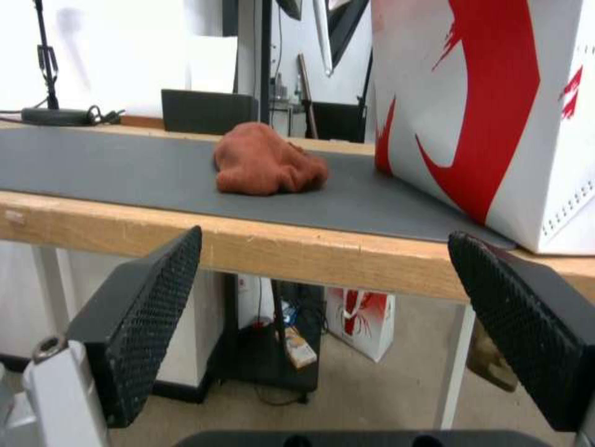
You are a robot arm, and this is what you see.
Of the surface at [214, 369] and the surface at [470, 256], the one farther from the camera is the surface at [214, 369].
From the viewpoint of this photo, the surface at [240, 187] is 28cm away.
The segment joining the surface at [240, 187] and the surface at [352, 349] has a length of 129cm.
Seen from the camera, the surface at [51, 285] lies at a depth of 109cm.
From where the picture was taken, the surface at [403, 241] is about 22cm away.
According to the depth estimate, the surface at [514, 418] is 125cm from the camera.
